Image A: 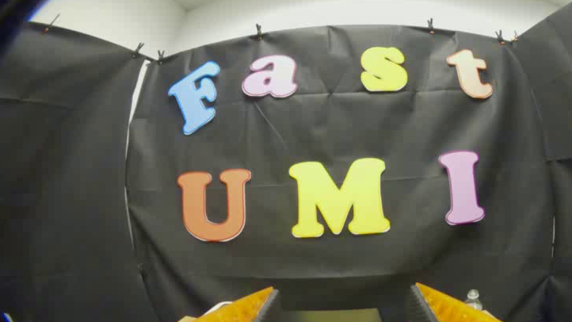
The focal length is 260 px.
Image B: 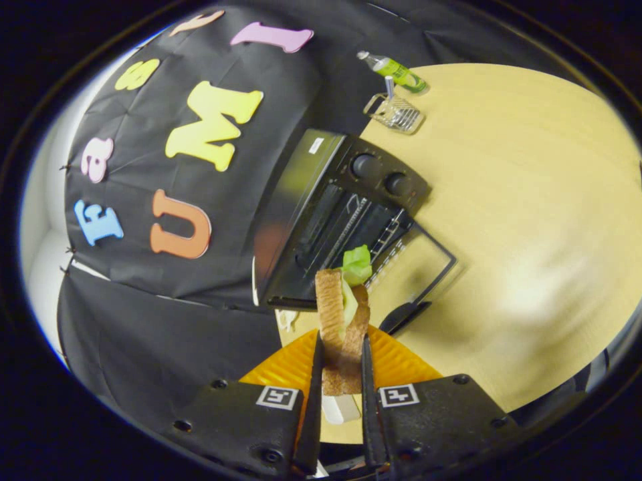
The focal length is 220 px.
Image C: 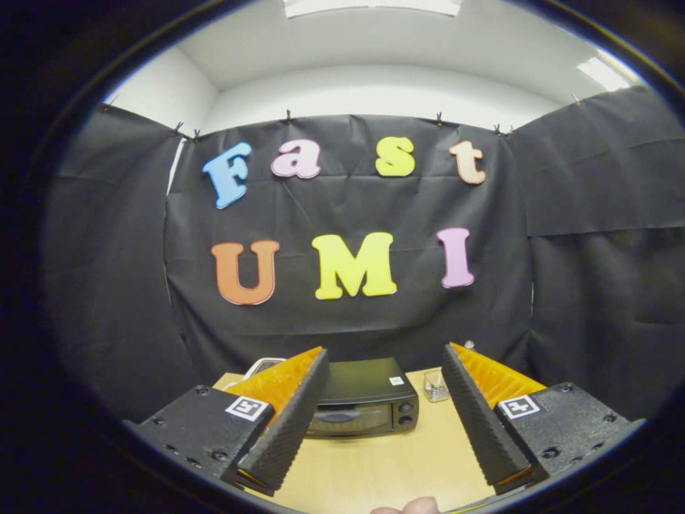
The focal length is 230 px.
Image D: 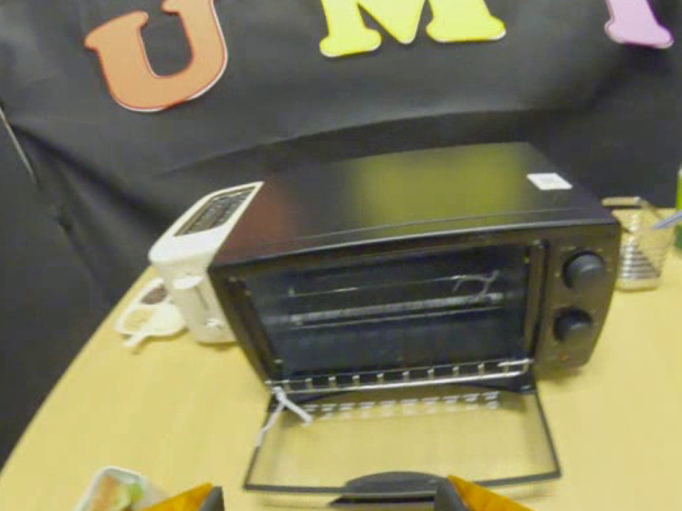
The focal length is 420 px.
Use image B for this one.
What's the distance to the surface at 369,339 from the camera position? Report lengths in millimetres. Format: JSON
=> {"result_mm": 117}
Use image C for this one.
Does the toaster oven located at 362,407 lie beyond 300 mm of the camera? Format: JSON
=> {"result": true}
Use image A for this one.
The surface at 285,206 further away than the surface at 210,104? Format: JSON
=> {"result": false}
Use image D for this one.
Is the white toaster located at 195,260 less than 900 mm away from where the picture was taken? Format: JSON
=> {"result": true}
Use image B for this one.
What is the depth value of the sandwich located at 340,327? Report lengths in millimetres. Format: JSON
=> {"result_mm": 127}
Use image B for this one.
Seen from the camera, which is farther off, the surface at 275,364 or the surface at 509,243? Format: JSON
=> {"result": "surface at 509,243"}
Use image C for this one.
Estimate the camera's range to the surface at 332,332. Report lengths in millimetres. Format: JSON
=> {"result_mm": 990}
